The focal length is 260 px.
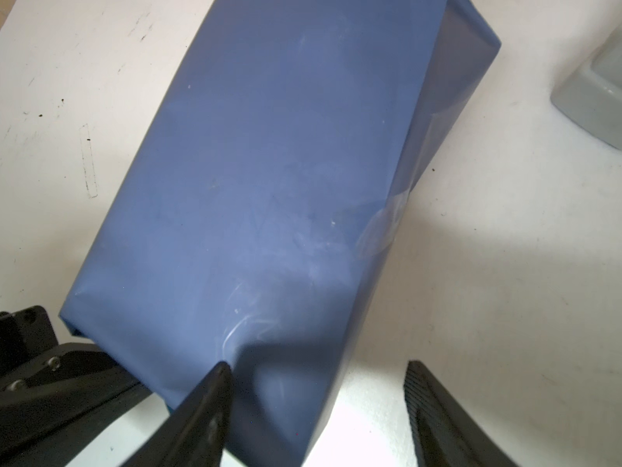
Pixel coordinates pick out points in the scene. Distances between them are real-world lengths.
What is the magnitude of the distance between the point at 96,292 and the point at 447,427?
0.491 ft

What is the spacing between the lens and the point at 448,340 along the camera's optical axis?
14.3 cm

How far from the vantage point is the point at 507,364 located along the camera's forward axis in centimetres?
13.3

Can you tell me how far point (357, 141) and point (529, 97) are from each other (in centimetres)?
13.4

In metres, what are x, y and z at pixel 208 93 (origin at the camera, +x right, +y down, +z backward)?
(-0.048, -0.063, -0.125)

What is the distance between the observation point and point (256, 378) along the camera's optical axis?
9.6cm

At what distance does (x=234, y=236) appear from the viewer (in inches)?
4.27

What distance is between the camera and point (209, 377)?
0.271 feet

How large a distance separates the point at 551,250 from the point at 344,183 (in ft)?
0.408

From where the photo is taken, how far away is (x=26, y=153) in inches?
12.29

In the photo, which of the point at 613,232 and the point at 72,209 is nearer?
the point at 613,232

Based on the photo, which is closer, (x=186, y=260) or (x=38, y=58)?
(x=186, y=260)

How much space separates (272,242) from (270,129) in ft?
0.150

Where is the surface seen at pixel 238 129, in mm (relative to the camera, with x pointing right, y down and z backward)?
(-32, -43, -116)

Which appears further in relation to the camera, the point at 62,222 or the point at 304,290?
the point at 62,222

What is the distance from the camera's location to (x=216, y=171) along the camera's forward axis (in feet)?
0.382

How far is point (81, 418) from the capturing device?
0.410ft
